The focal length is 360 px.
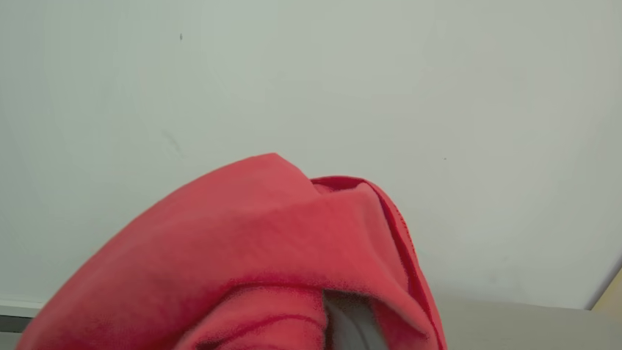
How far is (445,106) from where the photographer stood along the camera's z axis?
70.1 centimetres

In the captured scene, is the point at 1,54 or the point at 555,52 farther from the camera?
the point at 555,52

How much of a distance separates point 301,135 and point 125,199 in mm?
319

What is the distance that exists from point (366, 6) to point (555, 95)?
45.9 centimetres

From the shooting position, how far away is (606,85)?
77.1cm

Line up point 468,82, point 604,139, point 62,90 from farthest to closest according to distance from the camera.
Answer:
point 604,139 > point 468,82 > point 62,90

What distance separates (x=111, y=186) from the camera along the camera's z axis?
601 mm

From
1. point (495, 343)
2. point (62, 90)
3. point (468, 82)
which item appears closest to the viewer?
point (495, 343)

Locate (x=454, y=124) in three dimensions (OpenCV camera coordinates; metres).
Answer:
(0.284, -0.100, 0.720)

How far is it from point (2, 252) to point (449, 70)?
2.766ft

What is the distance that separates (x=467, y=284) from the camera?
2.935 ft

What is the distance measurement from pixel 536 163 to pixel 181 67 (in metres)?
0.761

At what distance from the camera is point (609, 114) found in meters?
0.801

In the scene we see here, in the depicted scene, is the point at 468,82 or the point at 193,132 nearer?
the point at 193,132

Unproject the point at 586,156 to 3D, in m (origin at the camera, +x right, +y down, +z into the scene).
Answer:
(0.660, -0.046, 0.833)

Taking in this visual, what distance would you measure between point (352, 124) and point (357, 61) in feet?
0.350

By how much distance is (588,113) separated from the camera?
785 mm

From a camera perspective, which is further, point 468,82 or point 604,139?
point 604,139

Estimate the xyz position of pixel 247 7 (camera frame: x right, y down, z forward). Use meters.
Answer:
(-0.096, -0.249, 0.569)

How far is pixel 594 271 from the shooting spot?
3.357 feet

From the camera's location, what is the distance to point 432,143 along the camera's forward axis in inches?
28.45

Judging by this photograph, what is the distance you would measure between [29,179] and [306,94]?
1.509ft

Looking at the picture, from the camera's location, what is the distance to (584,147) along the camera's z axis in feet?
2.687
